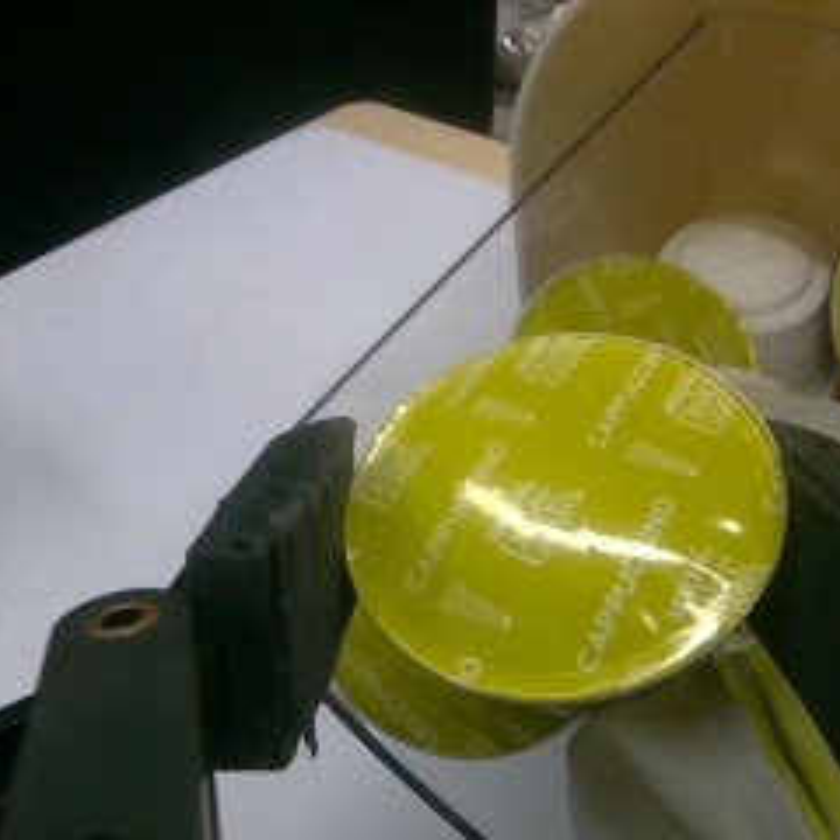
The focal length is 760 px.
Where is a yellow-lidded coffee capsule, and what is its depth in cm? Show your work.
Location: (565, 516)
Opposite edges: (348, 518), (782, 518)
Span in pixels = 782 − 348 = 434 px
True span ≈ 4.9 cm
Depth = focal length × true span / span in pixels = 760 × 4.9 / 434 = 8.6 cm
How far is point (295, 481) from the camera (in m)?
0.083
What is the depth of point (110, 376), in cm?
35.6
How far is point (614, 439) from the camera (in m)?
0.091
